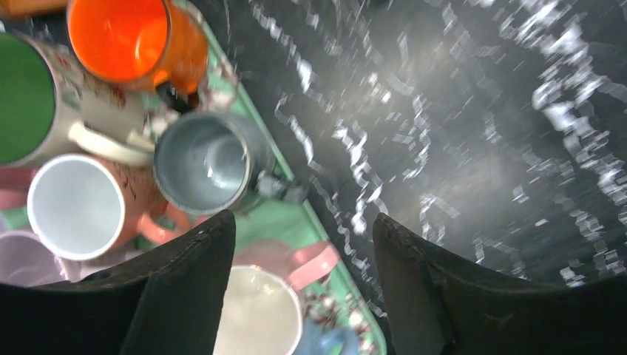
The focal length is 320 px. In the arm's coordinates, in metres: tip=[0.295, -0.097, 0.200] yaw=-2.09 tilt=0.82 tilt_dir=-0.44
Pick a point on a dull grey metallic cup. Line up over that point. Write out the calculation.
Dull grey metallic cup: pixel (214, 157)
Where the gripper would land: (320, 186)
Error right in the picture ~ -0.109 m
Error up in the picture ~ 0.031 m
Picture right, in the arm's axes = (cos(yaw), sin(yaw)) = (cos(-2.09), sin(-2.09)) = (-0.496, -0.868)
Picture up, in the arm's axes = (-sin(yaw), cos(yaw)) = (0.868, -0.496)
Move = error right * picture right + error up * picture up = -0.109 * (-0.496, -0.868) + 0.031 * (0.868, -0.496) = (0.081, 0.079) m
New position = tip + move = (0.295, -0.097) + (0.081, 0.079) = (0.376, -0.018) m
Distance to move = sqrt(0.081**2 + 0.079**2) = 0.113 m
Lined up before the move (within 0.02 m)? 0.113 >= 0.02, so no
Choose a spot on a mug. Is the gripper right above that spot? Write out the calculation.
Mug: pixel (97, 203)
Where the gripper would land: (320, 186)
Error right in the picture ~ -0.165 m
Error up in the picture ~ -0.005 m
Picture right, in the arm's axes = (cos(yaw), sin(yaw)) = (cos(-2.09), sin(-2.09)) = (-0.496, -0.868)
Picture up, in the arm's axes = (-sin(yaw), cos(yaw)) = (0.868, -0.496)
Move = error right * picture right + error up * picture up = -0.165 * (-0.496, -0.868) + (-0.005) * (0.868, -0.496) = (0.078, 0.146) m
New position = tip + move = (0.295, -0.097) + (0.078, 0.146) = (0.373, 0.049) m
Distance to move = sqrt(0.078**2 + 0.146**2) = 0.166 m
Lined up (within 0.02 m)? 0.166 >= 0.02, so no
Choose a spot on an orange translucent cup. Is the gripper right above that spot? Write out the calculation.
Orange translucent cup: pixel (137, 40)
Where the gripper would land: (320, 186)
Error right in the picture ~ -0.156 m
Error up in the picture ~ 0.132 m
Picture right, in the arm's axes = (cos(yaw), sin(yaw)) = (cos(-2.09), sin(-2.09)) = (-0.496, -0.868)
Picture up, in the arm's axes = (-sin(yaw), cos(yaw)) = (0.868, -0.496)
Move = error right * picture right + error up * picture up = -0.156 * (-0.496, -0.868) + 0.132 * (0.868, -0.496) = (0.192, 0.070) m
New position = tip + move = (0.295, -0.097) + (0.192, 0.070) = (0.487, -0.027) m
Distance to move = sqrt(0.192**2 + 0.070**2) = 0.204 m
Lined up (within 0.02 m)? 0.204 >= 0.02, so no
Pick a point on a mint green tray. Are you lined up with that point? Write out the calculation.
Mint green tray: pixel (286, 222)
Where the gripper would land: (320, 186)
Error right in the picture ~ -0.035 m
Error up in the picture ~ -0.036 m
Picture right, in the arm's axes = (cos(yaw), sin(yaw)) = (cos(-2.09), sin(-2.09)) = (-0.496, -0.868)
Picture up, in the arm's axes = (-sin(yaw), cos(yaw)) = (0.868, -0.496)
Move = error right * picture right + error up * picture up = -0.035 * (-0.496, -0.868) + (-0.036) * (0.868, -0.496) = (-0.014, 0.048) m
New position = tip + move = (0.295, -0.097) + (-0.014, 0.048) = (0.281, -0.049) m
Distance to move = sqrt((-0.014)**2 + 0.048**2) = 0.050 m
Lined up (within 0.02 m)? 0.050 >= 0.02, so no
